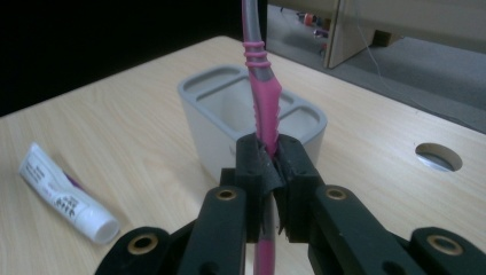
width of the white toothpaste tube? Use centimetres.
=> I'd estimate 3.5 cm.
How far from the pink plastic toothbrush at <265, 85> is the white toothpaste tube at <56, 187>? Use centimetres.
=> It comes to 30.1 cm.
